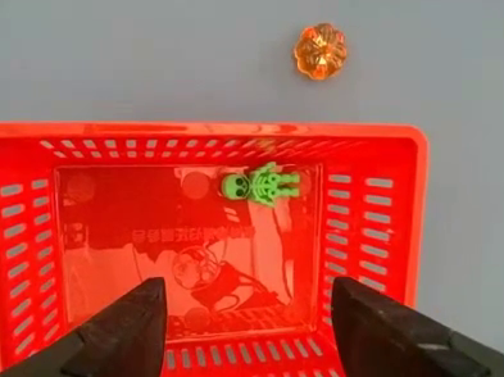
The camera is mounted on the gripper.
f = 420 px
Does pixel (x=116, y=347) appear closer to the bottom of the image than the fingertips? yes
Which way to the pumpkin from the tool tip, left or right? right
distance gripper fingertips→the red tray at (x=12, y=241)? 0.086 m
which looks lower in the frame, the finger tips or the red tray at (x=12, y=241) the finger tips
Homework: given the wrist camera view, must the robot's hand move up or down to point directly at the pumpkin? up
